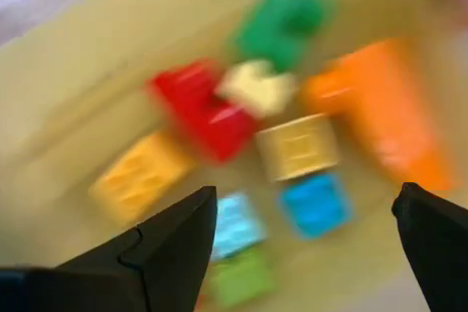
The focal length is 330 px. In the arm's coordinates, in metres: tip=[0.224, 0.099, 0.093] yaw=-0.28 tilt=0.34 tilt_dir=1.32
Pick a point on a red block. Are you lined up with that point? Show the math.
Red block: pixel (217, 123)
Spot straight below the gripper: (294, 172)
Error right in the picture ≈ -0.045 m
Error up in the picture ≈ 0.029 m
Picture right, in the arm's axes = (cos(yaw), sin(yaw)) = (cos(-0.28), sin(-0.28)) = (0.961, -0.276)
Picture up, in the arm's axes = (-sin(yaw), cos(yaw)) = (0.276, 0.961)
Move = error right × picture right + error up × picture up = -0.045 × (0.961, -0.276) + 0.029 × (0.276, 0.961) = (-0.035, 0.040) m
Target = tip + move = (0.224, 0.099) + (-0.035, 0.040) = (0.189, 0.139) m
Distance to move = √((-0.035)² + 0.040²) = 0.053 m
Lined up (within 0.02 m)? 0.053 ≥ 0.02, so no
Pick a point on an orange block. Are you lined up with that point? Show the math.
Orange block: pixel (367, 91)
Spot straight below the gripper: (294, 172)
Error right in the picture ≈ 0.042 m
Error up in the picture ≈ 0.046 m
Picture right, in the arm's axes = (cos(yaw), sin(yaw)) = (cos(-0.28), sin(-0.28)) = (0.961, -0.276)
Picture up, in the arm's axes = (-sin(yaw), cos(yaw)) = (0.276, 0.961)
Move = error right × picture right + error up × picture up = 0.042 × (0.961, -0.276) + 0.046 × (0.276, 0.961) = (0.053, 0.033) m
Target = tip + move = (0.224, 0.099) + (0.053, 0.033) = (0.277, 0.132) m
Distance to move = √(0.053² + 0.033²) = 0.062 m
Lined up (within 0.02 m)? 0.062 ≥ 0.02, so no
